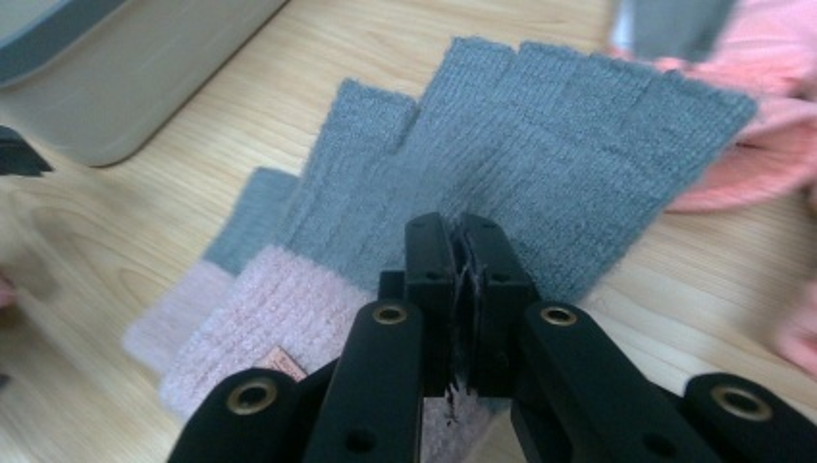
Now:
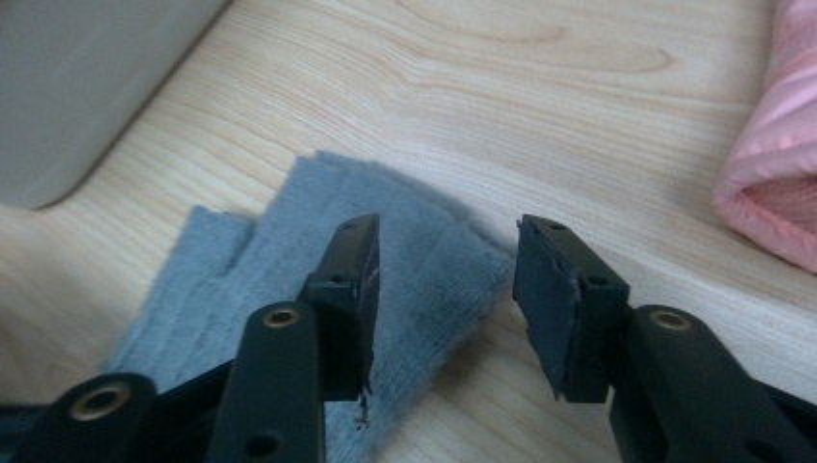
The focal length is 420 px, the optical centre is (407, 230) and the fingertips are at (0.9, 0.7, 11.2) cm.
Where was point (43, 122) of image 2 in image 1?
[127, 100]
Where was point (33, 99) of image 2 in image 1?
[125, 83]
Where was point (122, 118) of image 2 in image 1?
[175, 104]
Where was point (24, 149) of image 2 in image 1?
[111, 117]
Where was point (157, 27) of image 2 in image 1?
[209, 43]
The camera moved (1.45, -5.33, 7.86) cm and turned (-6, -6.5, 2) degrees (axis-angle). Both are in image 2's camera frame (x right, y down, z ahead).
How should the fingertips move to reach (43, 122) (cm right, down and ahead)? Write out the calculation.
Same point in image 1: (127, 100)
Lens distortion: small
With the camera's turn undone = (127, 100) rotated by (6, 6.5, -2) degrees = (178, 70)
Parallax in x = 178 - 43 = 135 px
Pixels from centre = 178 - 407 = -229 px
Depth = (focal length * move right - pixels from centre * move ahead) / parallax = (420 * 1.45 - (-229) * 7.86) / 135 = (609 - (-1799.94)) / 135 = 2408.94 / 135 = 17.8 cm
Right of the camera ≈ -15.6 cm
Down from the camera ≈ -4.7 cm
From the fingertips = (right, down, depth) - fingertips = (-15.6, -4.7, 17.8) - (0.9, 0.7, 11.2) = (-16.5, -5.4, 6.6) cm
Between the fingers? no
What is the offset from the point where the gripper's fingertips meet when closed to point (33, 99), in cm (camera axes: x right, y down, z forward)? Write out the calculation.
Same point in image 1: (125, 83)
Lens distortion: small
With the camera's turn undone = (125, 83) rotated by (6, 6.5, -2) degrees = (175, 53)
Parallax in x = 175 - 33 = 142 px
Pixels from centre = 175 - 407 = -232 px
Depth = (focal length * move right - pixels from centre * move ahead) / parallax = (420 * 1.45 - (-232) * 7.86) / 142 = (609 - (-1823.52)) / 142 = 2432.52 / 142 = 17.1 cm
Right of the camera ≈ -15.4 cm
Down from the camera ≈ -5.4 cm
From the fingertips = (right, down, depth) - fingertips = (-15.4, -5.4, 17.1) - (0.9, 0.7, 11.2) = (-16.3, -6.1, 5.9) cm
Between the fingers? no
